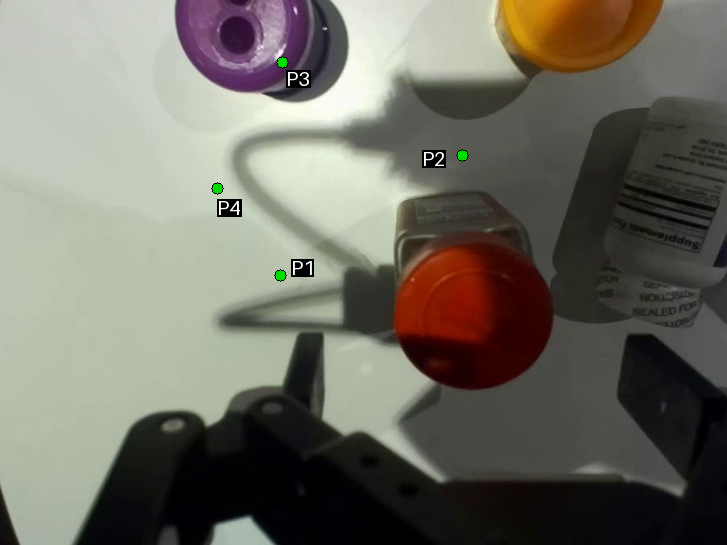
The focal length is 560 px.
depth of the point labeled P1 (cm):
27.1
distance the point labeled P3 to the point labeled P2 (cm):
9.6
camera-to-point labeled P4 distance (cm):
26.2
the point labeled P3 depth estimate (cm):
18.6
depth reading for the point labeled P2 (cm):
24.8
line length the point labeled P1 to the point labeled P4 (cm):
5.1
